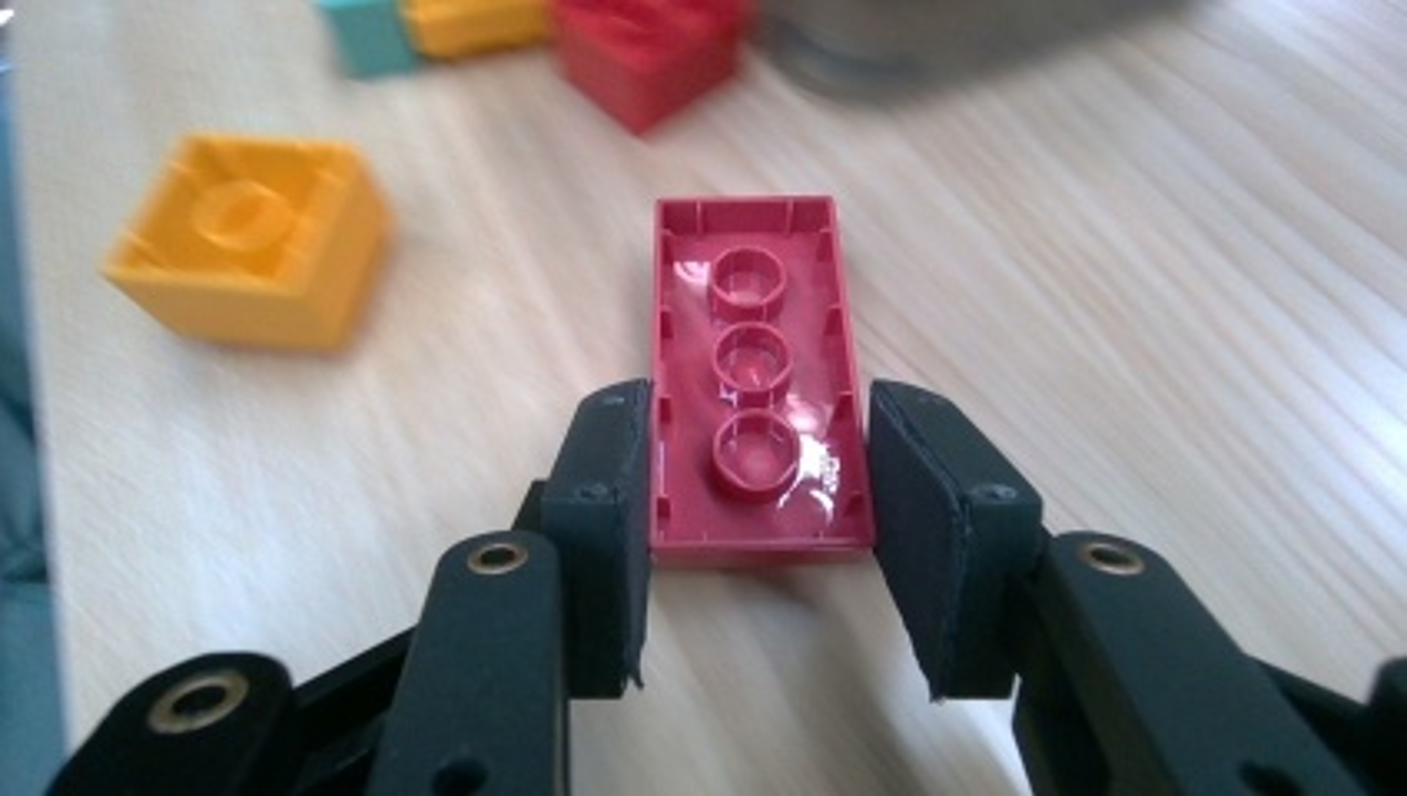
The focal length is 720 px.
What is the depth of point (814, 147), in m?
0.154
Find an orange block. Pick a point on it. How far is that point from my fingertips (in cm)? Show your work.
Where the fingertips would meet: at (758, 439), depth ~ 11.2 cm
Orange block: at (247, 257), depth ~ 11.9 cm
Forward = object depth - fingertip depth = 11.9 - 11.2 = 0.7 cm
Right of the fingertips ~ -8.4 cm
Down from the fingertips ~ -3.0 cm
Straight-line distance = sqrt(forward**2 + right**2 + down**2) = sqrt(0.7**2 + (-8.4)**2 + (-3.0)**2) = 8.9 cm
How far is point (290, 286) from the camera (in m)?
0.117
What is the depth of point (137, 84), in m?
0.167
